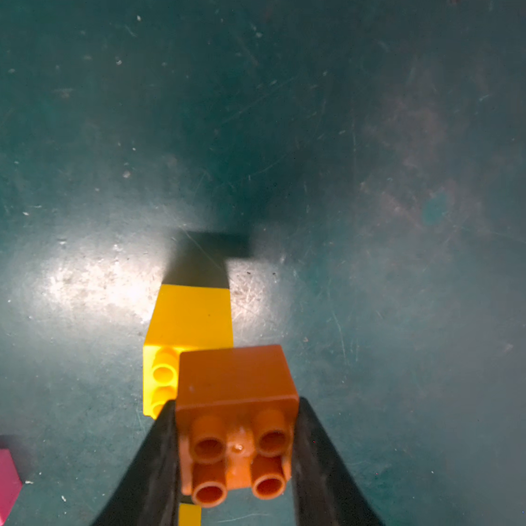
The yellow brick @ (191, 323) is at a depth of 123 mm.
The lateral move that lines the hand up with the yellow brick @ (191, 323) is 14 mm to the left.
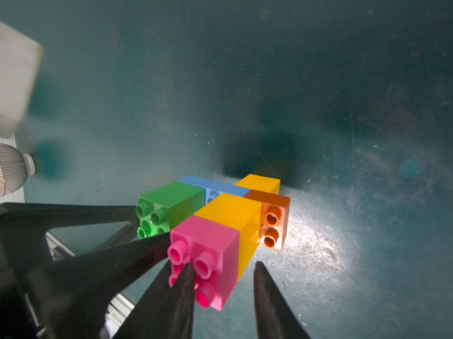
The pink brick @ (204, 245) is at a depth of 85 mm.
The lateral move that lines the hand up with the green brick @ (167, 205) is 34 mm to the left.
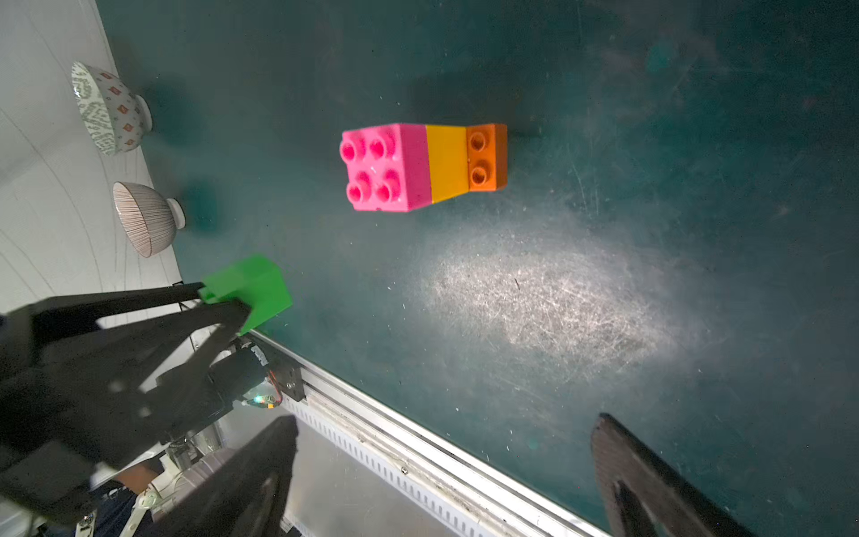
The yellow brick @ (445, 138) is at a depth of 147 mm.
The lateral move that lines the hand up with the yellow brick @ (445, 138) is 4 mm to the right.
